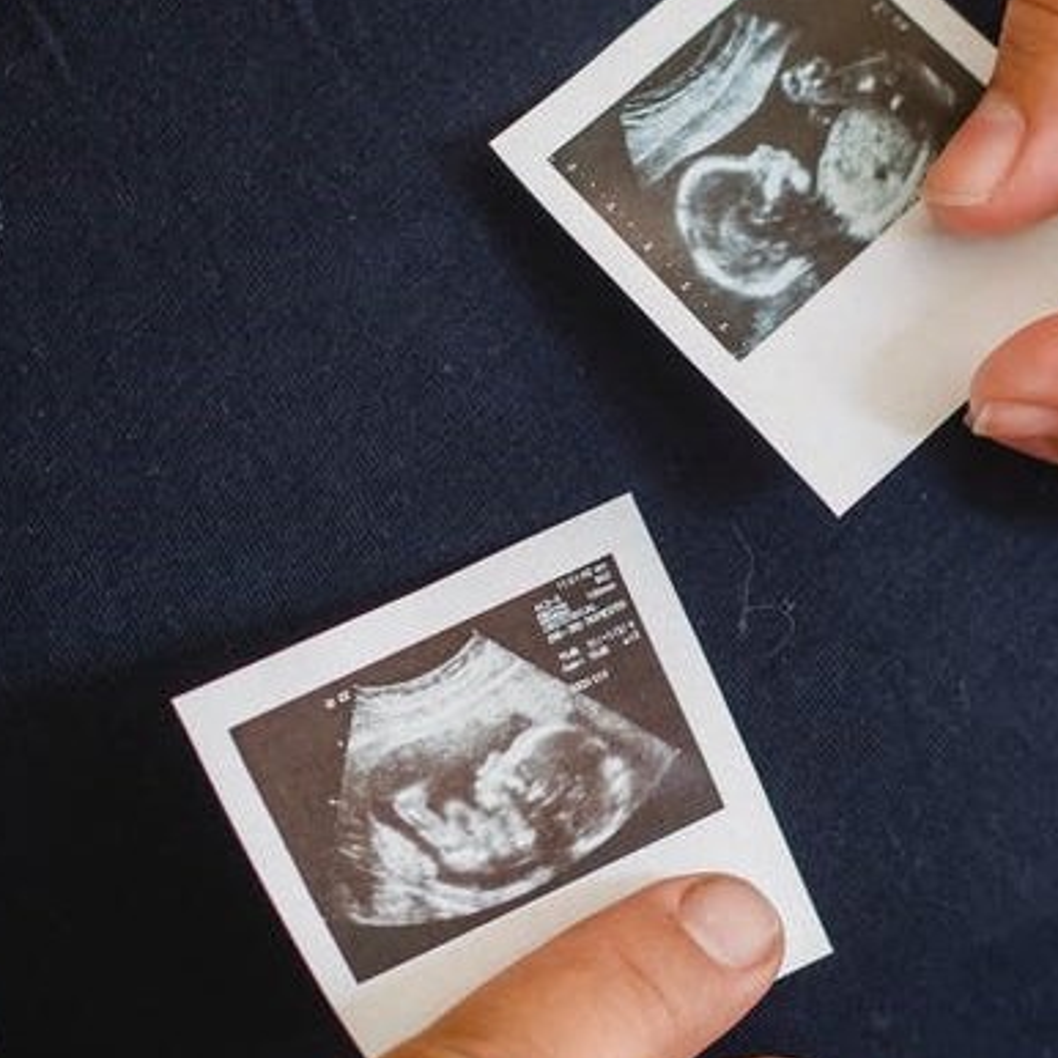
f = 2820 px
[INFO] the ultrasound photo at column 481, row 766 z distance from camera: 13 in
